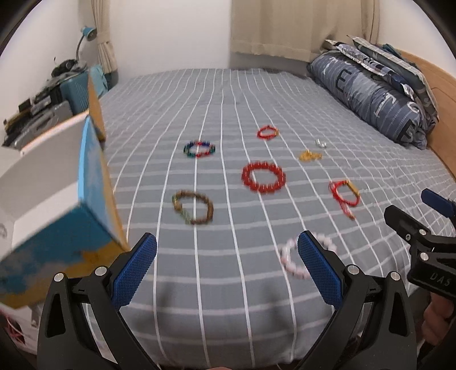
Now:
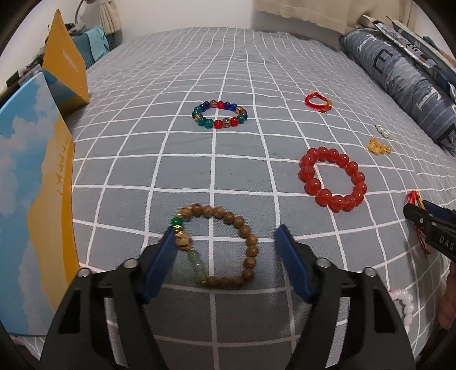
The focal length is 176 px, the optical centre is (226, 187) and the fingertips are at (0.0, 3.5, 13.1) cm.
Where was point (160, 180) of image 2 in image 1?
[168, 183]
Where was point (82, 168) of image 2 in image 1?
[118, 181]
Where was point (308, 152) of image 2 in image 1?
[247, 165]
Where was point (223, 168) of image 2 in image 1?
[200, 176]
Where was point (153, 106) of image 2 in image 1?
[158, 145]
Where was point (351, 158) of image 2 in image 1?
[279, 166]
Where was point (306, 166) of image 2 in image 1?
[245, 172]
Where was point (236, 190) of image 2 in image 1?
[207, 185]
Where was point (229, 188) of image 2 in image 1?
[203, 184]
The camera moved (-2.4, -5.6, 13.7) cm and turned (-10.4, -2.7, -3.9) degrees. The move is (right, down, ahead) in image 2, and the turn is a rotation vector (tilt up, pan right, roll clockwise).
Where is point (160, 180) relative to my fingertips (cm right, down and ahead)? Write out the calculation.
Match in image 1: (168, 183)
Lens distortion: small
Corrected for the turn = (168, 183) rotated by (10.4, 2.7, 3.9) degrees = (177, 147)
Disparity in y = 147 − 180 = -33 px
Pixels from centre = 147 − 187 = -40 px
Depth = (focal length × move down − pixels from centre × move ahead) / disparity = (176 × (-5.6) − (-40) × 13.7) / (-33) = (-985.6 − (-548)) / (-33) = -437.6 / (-33) = 13.3 cm
Right of the camera ≈ -5.3 cm
Down from the camera ≈ -0.6 cm
From the fingertips = (right, down, depth) − fingertips = (-5.3, -0.6, 13.3) − (0.0, 3.5, 13.1) = (-5.3, -4.1, 0.2) cm
Would the fingertips close on that exact spot? no
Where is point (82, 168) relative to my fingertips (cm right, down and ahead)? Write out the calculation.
Match in image 1: (118, 181)
Lens distortion: too large to triangulate
Depth by eye ≈ 14.5 cm
Right of the camera ≈ -16.1 cm
Down from the camera ≈ -2.1 cm
From the fingertips = (right, down, depth) − fingertips = (-16.1, -2.1, 14.5) − (0.0, 3.5, 13.1) = (-16.1, -5.6, 1.4) cm
Would the fingertips close on that exact spot? no
